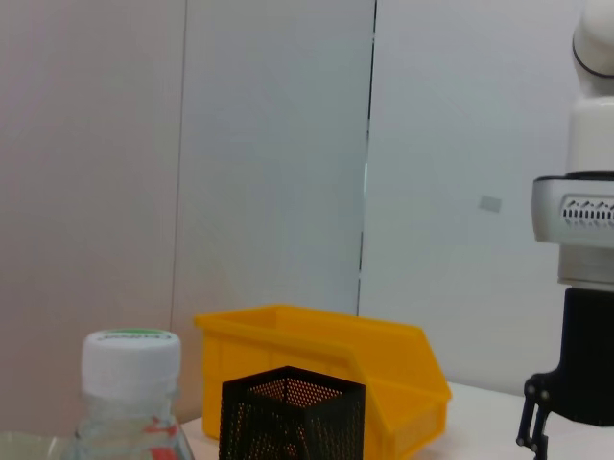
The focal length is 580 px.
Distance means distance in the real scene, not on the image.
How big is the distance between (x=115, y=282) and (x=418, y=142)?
0.53 meters

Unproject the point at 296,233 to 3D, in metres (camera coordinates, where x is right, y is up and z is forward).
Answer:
(-0.004, -0.001, 0.790)

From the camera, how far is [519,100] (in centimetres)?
82.4

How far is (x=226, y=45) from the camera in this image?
2.162 ft

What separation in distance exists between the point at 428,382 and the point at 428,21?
0.57 m

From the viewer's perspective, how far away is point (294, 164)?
775 millimetres

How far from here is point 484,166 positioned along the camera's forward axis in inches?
33.27

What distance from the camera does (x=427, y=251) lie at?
884 millimetres

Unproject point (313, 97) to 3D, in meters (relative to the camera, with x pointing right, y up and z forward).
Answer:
(0.018, 0.186, 0.802)

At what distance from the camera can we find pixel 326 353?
0.49 metres

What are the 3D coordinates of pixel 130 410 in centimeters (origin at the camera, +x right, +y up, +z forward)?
(-5.5, -5.8, 19.2)

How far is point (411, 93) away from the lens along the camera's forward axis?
90.4 cm

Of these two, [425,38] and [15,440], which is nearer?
[15,440]

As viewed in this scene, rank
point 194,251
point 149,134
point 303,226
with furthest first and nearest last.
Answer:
1. point 303,226
2. point 194,251
3. point 149,134

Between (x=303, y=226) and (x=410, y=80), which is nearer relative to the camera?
(x=303, y=226)

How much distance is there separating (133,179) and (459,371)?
0.55 m

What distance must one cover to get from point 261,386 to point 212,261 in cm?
25.6

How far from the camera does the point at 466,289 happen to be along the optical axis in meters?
0.85

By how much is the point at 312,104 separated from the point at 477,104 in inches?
9.68

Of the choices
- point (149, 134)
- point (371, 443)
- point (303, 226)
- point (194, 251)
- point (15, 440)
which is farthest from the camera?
point (303, 226)

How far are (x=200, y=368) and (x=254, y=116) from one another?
0.30 m

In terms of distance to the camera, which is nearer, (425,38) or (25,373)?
(25,373)

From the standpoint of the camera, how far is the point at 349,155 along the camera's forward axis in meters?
0.89
